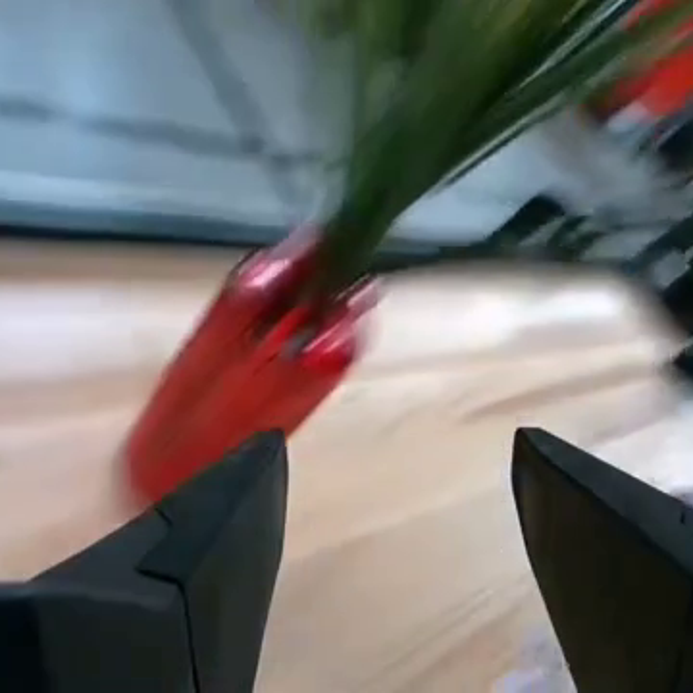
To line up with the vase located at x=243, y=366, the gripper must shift left.
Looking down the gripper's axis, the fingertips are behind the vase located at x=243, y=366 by 0.091 m.
